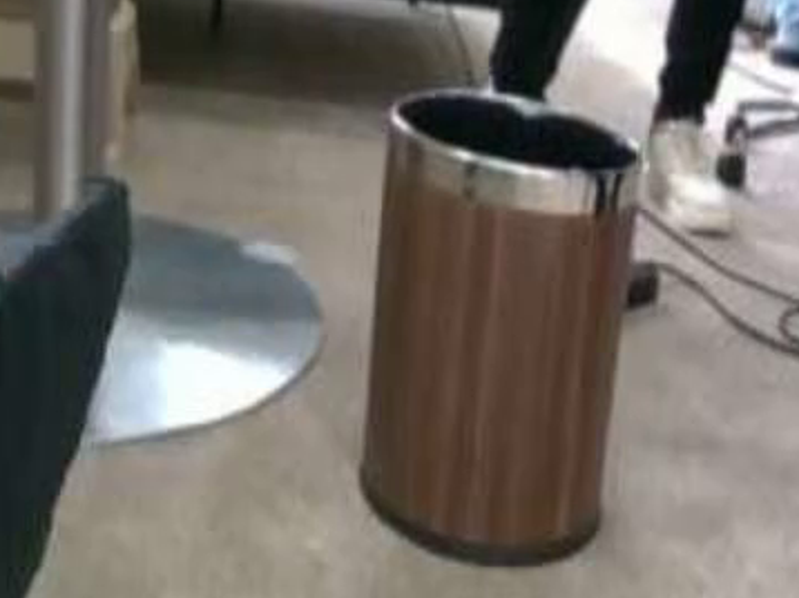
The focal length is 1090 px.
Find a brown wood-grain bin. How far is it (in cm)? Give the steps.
Pixel: (507, 190)
Endpoints: (375, 317), (617, 341)
Apparent span = √((617 − 375)² + (341 − 317)²) = 243 px
Actual span ≈ 21.6 cm
Distance from the camera = focal length × actual span / apparent span = 1090 × 21.6 / 243 = 96.9 cm
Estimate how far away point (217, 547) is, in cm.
90.9
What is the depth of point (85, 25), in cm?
119.5
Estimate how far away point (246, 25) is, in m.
2.690
